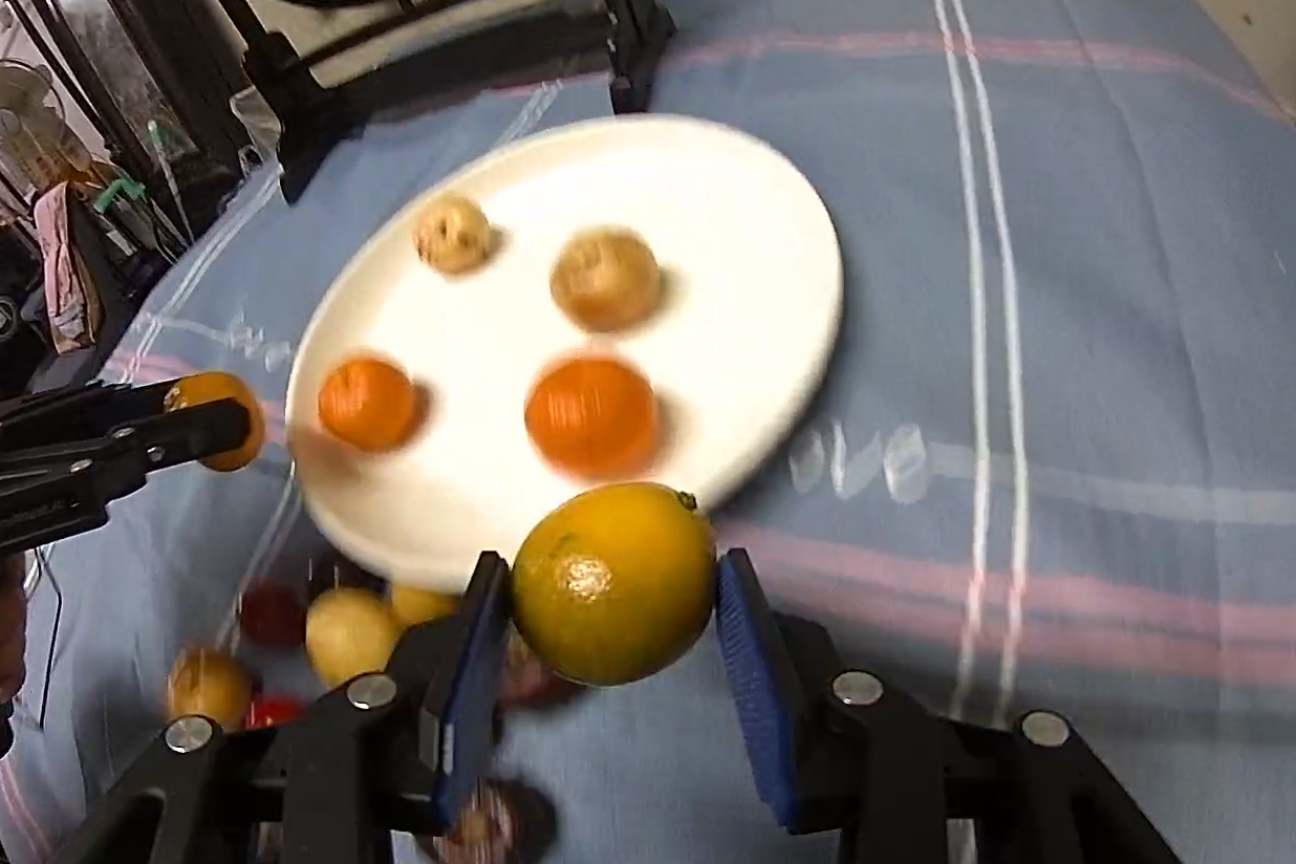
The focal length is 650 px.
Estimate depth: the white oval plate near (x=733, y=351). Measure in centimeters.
About 24.6 centimeters.

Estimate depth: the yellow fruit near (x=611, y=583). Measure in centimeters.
About 10.4 centimeters.

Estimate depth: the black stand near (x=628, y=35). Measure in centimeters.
About 39.3 centimeters.

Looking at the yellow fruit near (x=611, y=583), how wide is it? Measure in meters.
About 0.036 meters.

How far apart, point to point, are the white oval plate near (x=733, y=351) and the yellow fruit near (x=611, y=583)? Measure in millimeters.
About 157 millimeters.

